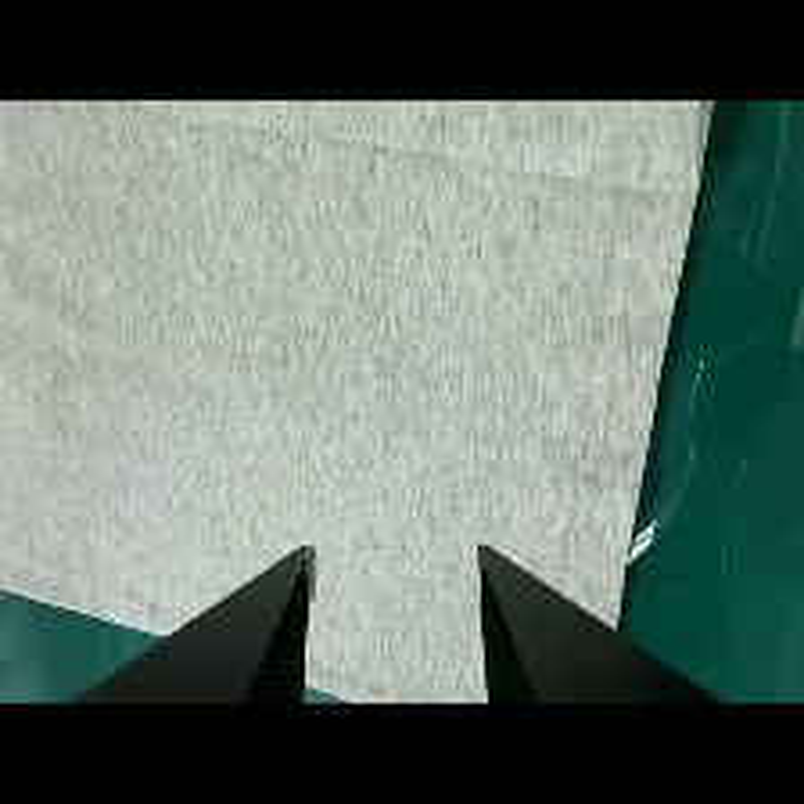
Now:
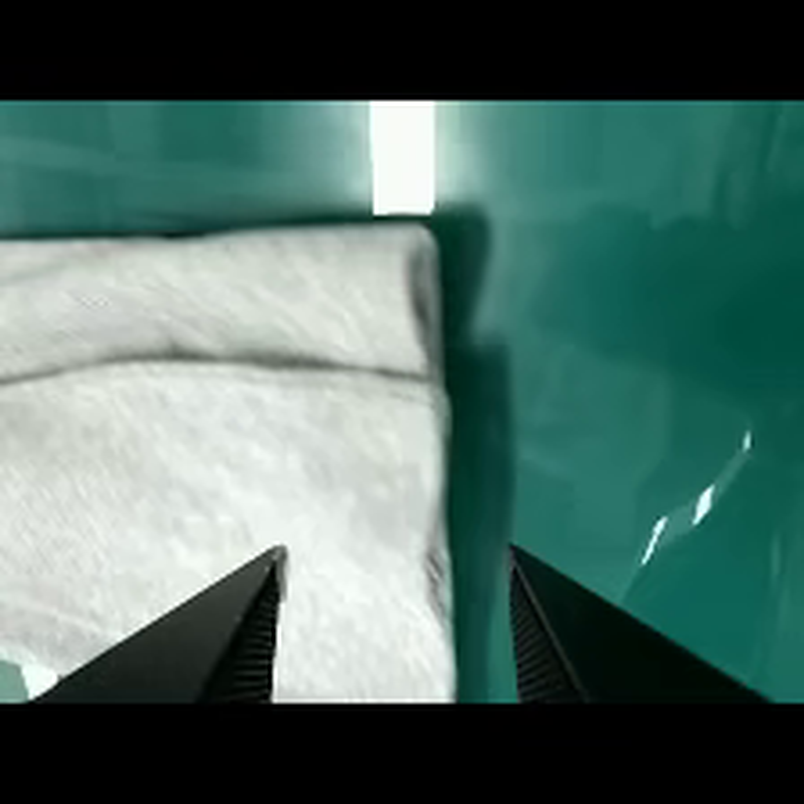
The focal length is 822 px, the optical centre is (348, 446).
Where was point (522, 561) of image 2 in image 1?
on the gripper
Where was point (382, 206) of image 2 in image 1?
out of view
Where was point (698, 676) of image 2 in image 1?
on the gripper
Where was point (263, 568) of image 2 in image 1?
on the gripper
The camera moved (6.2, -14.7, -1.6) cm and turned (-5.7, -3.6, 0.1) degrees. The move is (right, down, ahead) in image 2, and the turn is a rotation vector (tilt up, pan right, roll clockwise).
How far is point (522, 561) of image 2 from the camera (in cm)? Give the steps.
In image 1: it moves with the camera, so can't triangulate
Estimated depth ≈ 15.4 cm
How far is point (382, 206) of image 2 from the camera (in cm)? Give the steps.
In image 1: out of view, so can't triangulate
Estimated depth ≈ 21.6 cm
